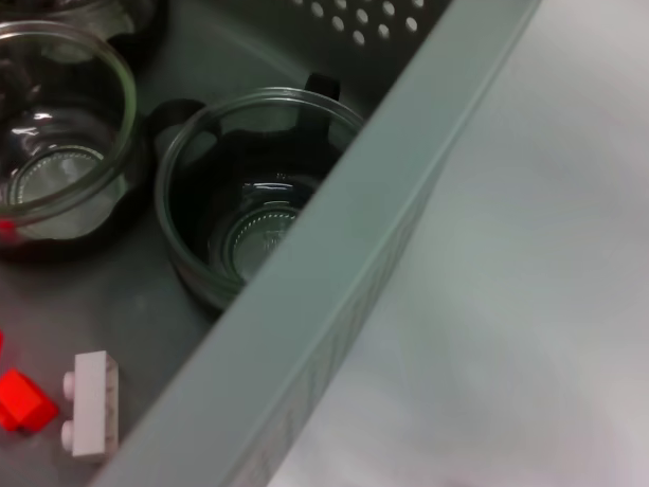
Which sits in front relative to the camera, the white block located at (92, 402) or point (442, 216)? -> the white block located at (92, 402)
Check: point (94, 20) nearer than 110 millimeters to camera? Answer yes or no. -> no
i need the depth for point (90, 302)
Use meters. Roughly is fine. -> roughly 0.23 meters
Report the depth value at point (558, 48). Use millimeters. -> roughly 291 millimeters
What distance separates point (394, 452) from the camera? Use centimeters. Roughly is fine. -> roughly 21 centimeters
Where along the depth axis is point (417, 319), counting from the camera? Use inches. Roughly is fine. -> roughly 9 inches
